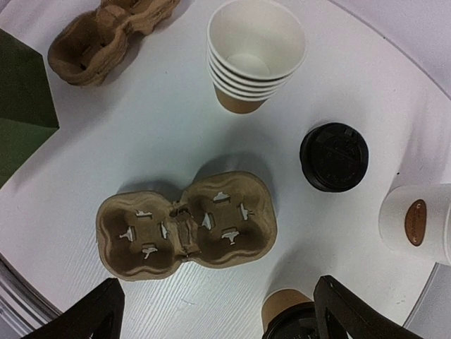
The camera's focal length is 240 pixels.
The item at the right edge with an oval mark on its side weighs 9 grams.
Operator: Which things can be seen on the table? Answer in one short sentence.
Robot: There are a stack of paper cups, a loose lid, two cup carriers, a cup at the right edge, a lidded cup at the bottom and an angular object on the left.
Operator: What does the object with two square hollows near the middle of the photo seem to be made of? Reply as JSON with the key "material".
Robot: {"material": "moulded cardboard pulp"}
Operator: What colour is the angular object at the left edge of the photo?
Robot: The angular object at the left edge is dark green.
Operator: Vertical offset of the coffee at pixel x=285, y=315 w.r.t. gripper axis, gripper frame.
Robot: 0.137 m down.
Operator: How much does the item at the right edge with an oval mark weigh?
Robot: It weighs 9 grams.
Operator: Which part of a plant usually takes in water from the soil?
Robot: The roots
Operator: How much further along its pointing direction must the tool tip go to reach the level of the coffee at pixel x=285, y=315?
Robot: 0.062 m.
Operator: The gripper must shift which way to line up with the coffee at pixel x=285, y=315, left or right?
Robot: Right.
